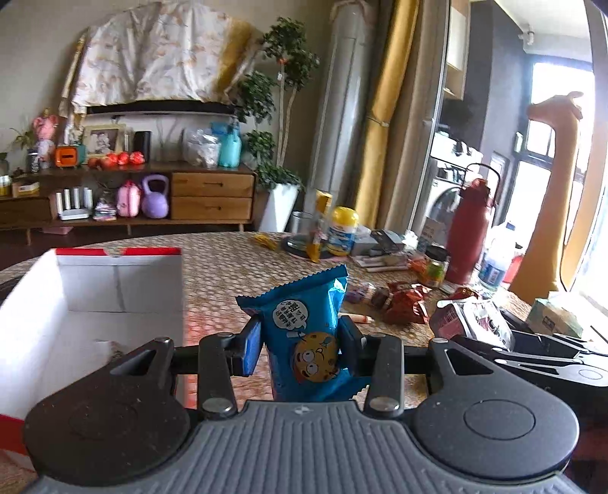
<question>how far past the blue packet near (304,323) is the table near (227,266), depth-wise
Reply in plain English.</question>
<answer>It's 41.9 centimetres deeper.</answer>
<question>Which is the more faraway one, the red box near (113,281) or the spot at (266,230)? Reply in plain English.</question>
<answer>The more distant is the spot at (266,230).</answer>
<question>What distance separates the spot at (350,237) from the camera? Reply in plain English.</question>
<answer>Its depth is about 64.9 centimetres.</answer>
